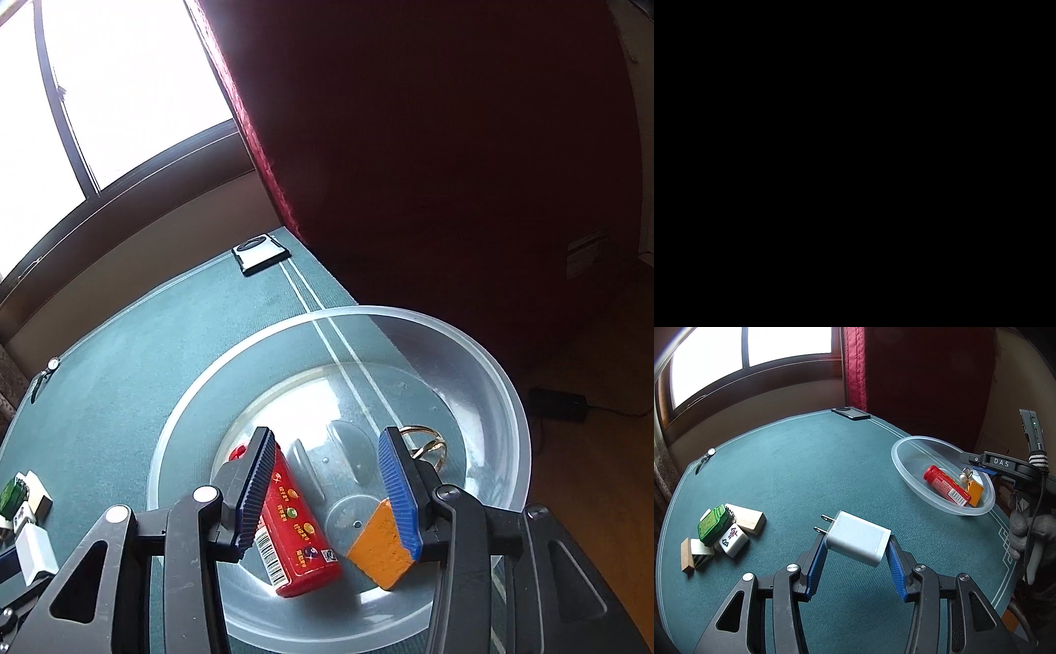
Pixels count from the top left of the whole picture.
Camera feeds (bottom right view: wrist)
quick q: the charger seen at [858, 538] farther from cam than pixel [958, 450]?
No
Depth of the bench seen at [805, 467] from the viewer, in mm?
Roughly 278 millimeters.
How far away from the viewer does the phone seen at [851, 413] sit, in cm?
Roughly 49.8 centimeters.
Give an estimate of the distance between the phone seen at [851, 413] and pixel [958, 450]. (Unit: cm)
I get 37.7 centimeters.
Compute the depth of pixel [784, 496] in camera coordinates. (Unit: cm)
It's about 22.8 centimeters away.
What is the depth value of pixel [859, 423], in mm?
Roughly 445 millimeters.
